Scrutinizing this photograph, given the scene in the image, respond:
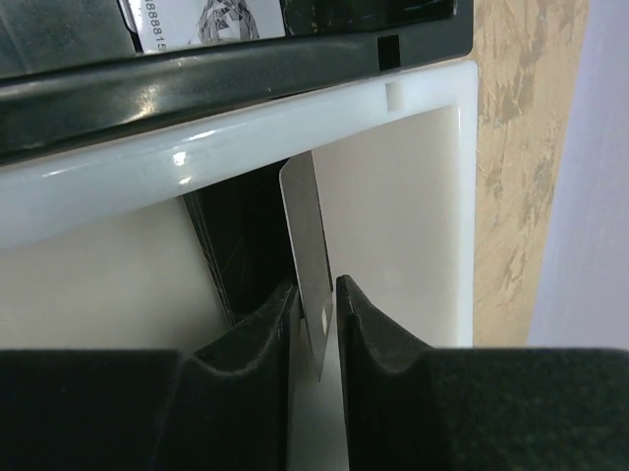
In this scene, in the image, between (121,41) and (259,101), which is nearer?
(259,101)

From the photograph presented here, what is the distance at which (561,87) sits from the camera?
31.7 cm

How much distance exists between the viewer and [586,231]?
1.224 ft

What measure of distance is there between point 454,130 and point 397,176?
21 mm

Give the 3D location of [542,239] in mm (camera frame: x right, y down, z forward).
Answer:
(213, -1, 369)

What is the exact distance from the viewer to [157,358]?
34mm

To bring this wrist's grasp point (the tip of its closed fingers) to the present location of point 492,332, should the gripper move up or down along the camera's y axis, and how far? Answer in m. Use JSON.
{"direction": "down", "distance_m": 0.067}

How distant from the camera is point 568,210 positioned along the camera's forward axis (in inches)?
14.84

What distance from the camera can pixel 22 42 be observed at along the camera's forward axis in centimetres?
10.1

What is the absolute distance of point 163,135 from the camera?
60 mm

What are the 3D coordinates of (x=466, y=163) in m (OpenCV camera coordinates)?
(0.043, -0.023, 0.114)

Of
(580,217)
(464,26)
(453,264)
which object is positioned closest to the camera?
(464,26)

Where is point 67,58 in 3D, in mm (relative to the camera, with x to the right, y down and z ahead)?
(-72, -52, 108)

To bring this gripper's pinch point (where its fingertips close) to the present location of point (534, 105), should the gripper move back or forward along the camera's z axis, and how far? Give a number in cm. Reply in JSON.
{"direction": "forward", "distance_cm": 14.5}

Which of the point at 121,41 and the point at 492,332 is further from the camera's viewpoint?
the point at 492,332

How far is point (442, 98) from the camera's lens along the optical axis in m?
0.100

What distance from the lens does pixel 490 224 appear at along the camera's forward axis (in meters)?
0.297

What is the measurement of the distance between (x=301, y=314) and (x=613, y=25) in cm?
38.6

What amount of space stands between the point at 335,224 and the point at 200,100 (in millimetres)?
94

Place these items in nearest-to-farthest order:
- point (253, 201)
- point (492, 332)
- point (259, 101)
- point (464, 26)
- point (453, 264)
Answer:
point (259, 101), point (464, 26), point (453, 264), point (253, 201), point (492, 332)

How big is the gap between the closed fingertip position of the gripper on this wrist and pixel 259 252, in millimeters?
27

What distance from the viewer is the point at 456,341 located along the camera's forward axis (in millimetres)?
139

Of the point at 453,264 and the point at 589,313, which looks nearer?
the point at 453,264

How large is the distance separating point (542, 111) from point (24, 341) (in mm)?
355

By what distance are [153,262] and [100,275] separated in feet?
0.058

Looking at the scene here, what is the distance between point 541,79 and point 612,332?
25.4cm

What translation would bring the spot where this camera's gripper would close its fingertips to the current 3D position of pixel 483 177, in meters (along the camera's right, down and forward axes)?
(0.117, -0.061, 0.124)
